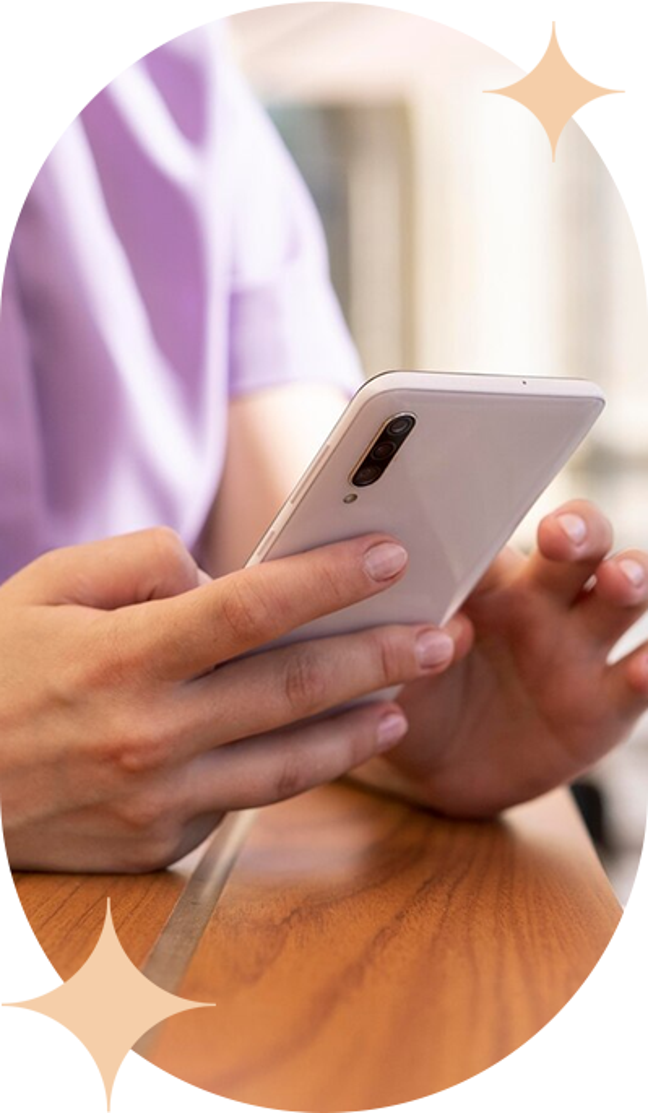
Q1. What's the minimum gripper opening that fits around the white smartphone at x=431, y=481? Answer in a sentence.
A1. The span of the white smartphone at x=431, y=481 from edge to edge is 6.6cm.

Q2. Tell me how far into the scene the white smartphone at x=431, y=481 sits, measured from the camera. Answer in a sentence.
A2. The camera sees the white smartphone at x=431, y=481 at a depth of 64.7cm.

